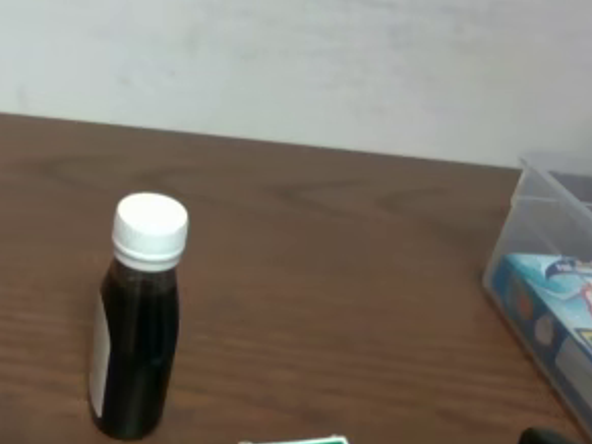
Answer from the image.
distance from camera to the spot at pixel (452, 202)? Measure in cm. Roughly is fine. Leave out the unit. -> 62
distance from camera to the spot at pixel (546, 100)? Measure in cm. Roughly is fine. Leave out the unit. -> 69
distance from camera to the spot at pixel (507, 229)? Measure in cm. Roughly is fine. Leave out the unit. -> 48
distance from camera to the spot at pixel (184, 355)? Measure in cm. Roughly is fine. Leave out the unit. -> 36
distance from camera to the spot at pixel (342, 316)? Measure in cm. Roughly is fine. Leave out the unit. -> 43
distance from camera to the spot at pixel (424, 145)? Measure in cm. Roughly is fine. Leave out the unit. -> 68
